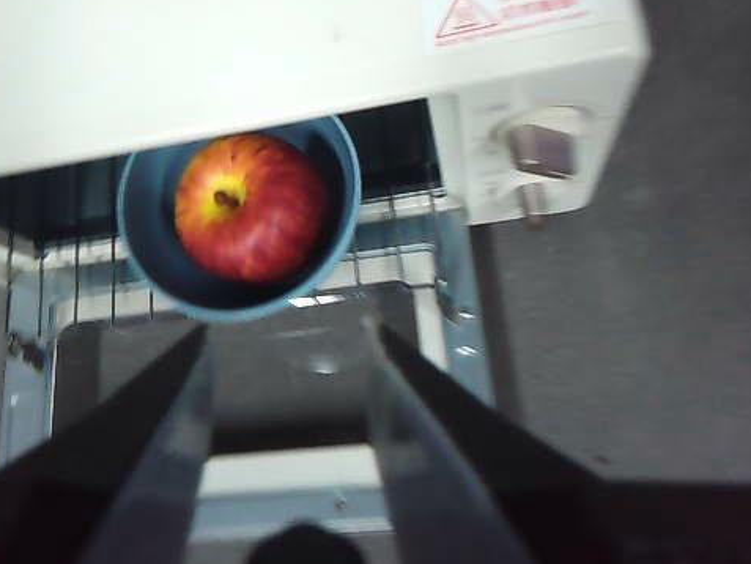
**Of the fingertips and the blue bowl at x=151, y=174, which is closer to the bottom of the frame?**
The fingertips

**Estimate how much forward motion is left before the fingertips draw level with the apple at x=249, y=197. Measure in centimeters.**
Approximately 18.5 cm

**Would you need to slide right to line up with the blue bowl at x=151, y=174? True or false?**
False

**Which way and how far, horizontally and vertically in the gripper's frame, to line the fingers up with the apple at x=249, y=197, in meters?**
0.021 m to the left, then 0.041 m down

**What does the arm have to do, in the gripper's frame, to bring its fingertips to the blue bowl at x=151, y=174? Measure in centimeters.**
6.8 cm to the left, then 3.7 cm down, then 20.6 cm forward

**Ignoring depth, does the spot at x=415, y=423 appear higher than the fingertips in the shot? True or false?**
False

